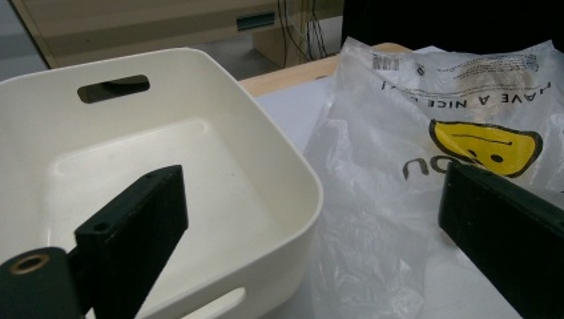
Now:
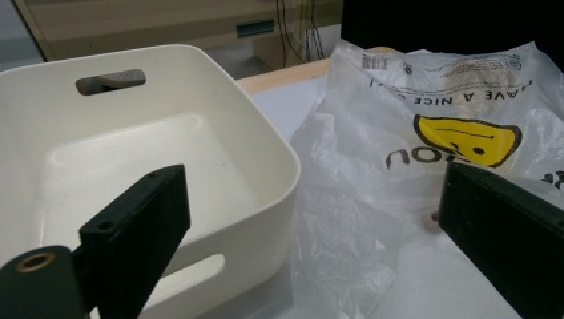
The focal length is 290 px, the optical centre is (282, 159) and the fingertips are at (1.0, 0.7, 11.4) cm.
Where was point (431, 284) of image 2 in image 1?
[457, 306]
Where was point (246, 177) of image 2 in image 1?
[258, 190]
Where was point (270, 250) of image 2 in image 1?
[292, 277]
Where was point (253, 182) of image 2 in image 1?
[266, 196]
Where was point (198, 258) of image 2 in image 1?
[220, 294]
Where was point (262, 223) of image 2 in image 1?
[286, 255]
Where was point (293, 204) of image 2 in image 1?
[314, 228]
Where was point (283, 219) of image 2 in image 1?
[304, 246]
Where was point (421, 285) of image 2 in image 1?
[444, 304]
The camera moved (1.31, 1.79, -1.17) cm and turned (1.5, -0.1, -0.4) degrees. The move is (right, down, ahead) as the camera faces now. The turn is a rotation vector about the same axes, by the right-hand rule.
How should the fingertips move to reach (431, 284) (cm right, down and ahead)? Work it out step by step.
In image 1: (457, 306)
Lens distortion: small
With the camera's turn undone = (457, 306) rotated by (-1.5, 0.1, 0.4) degrees = (459, 317)
Parallax in y = 317 - 284 = 33 px
Pixels from centre = 317 - 159 = 158 px
Depth = (focal length × move down - pixels from centre × move ahead) / parallax = (290 × 1.79 - 158 × (-1.17)) / 33 = (519.1 - (-184.86)) / 33 = 703.96 / 33 = 21.3 cm
Right of the camera ≈ 11.1 cm
Down from the camera ≈ 9.3 cm
Offset = (right, down, depth) - fingertips = (11.1, 9.3, 21.3) - (1.0, 0.7, 11.4) = (10.1, 8.6, 9.9) cm
Between the fingers? no
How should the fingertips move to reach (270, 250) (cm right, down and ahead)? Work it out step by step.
In image 1: (292, 277)
Lens distortion: small
With the camera's turn undone = (292, 277) rotated by (-1.5, 0.1, 0.4) degrees = (292, 286)
Parallax in y = 286 - 250 = 36 px
Pixels from centre = 286 - 159 = 127 px
Depth = (focal length × move down - pixels from centre × move ahead) / parallax = (290 × 1.79 - 127 × (-1.17)) / 36 = (519.1 - (-148.59)) / 36 = 667.69 / 36 = 18.5 cm
Right of the camera = (x - centre x) × depth / focal length = (270 - 282) × 18.5 / 290 = -0.8 cm
Down from the camera = (y - centre y) × depth / focal length = (250 - 159) × 18.5 / 290 = 5.8 cm
Offset = (right, down, depth) - fingertips = (-0.8, 5.8, 18.5) - (1.0, 0.7, 11.4) = (-1.8, 5.1, 7.1) cm
Between the fingers? no
